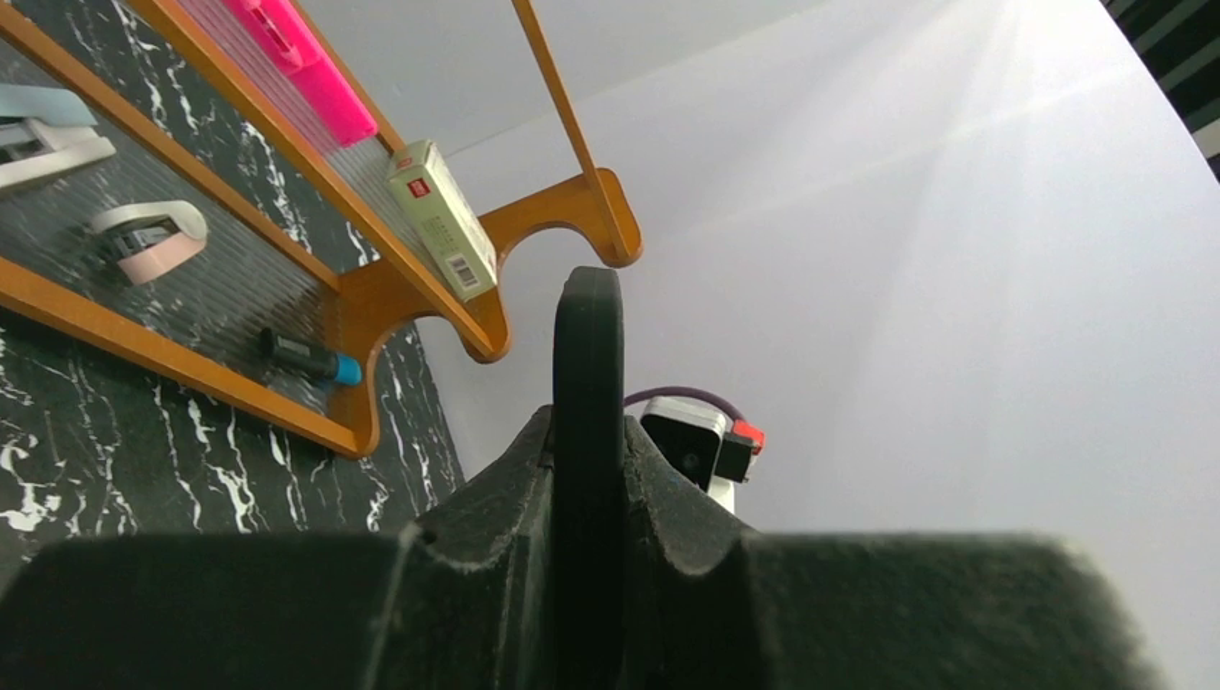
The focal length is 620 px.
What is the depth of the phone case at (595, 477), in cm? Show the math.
Real size ≈ 1.2 cm
Edges: (554, 478), (623, 477)
Apparent size = sqrt((623 - 554)^2 + (478 - 477)^2) = 69 px
Depth = focal length * real size / apparent size = 620 * 1.2 / 69 = 10.8 cm
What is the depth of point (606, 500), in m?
0.10
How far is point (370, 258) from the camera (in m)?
0.76
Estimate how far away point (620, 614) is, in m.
0.10
